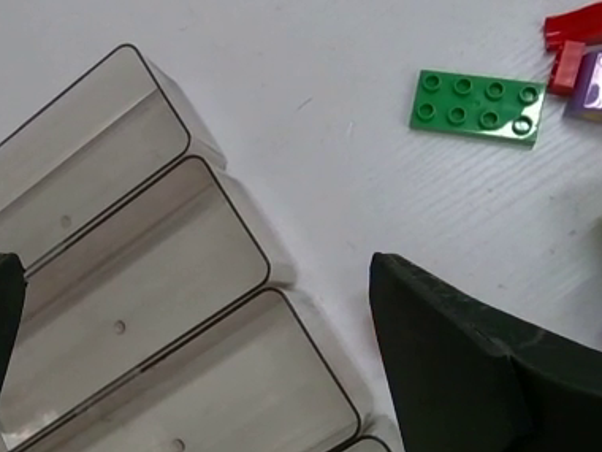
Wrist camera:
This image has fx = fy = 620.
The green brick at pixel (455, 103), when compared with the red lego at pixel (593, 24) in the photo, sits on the left.
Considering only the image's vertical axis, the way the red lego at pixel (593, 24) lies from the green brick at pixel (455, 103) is up.
